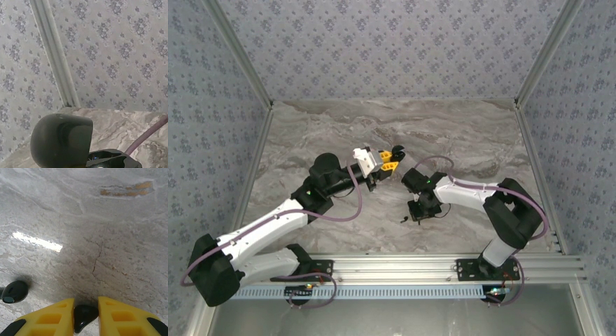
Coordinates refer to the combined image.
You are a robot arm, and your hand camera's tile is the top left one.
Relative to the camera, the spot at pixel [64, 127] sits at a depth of 0.080 metres.
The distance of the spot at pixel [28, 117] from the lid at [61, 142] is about 0.752 metres.
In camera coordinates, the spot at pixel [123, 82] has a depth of 0.816 metres.
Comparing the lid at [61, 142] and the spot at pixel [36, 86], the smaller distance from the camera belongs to the lid at [61, 142].
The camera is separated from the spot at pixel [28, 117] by 0.807 metres.
